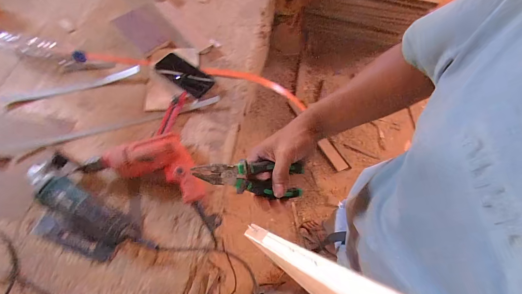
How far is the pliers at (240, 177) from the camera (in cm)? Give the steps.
Edges: (190, 169), (303, 172)
True span across the line of sight ≈ 16.1 cm
Apparent span = √((303 − 190)² + (172 − 169)²) = 113 px
Focal length ≈ 260 px
Depth = focal length × true span ÷ apparent span = 260 × 16.1 ÷ 113 = 37.0 cm
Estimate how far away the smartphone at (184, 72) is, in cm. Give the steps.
Edges: (160, 59), (209, 90)
True span across the line of sight ≈ 15.5 cm
Apparent span = √((209 − 160)² + (90 − 59)²) = 58 px
Depth = focal length × true span ÷ apparent span = 260 × 15.5 ÷ 58 = 69.5 cm
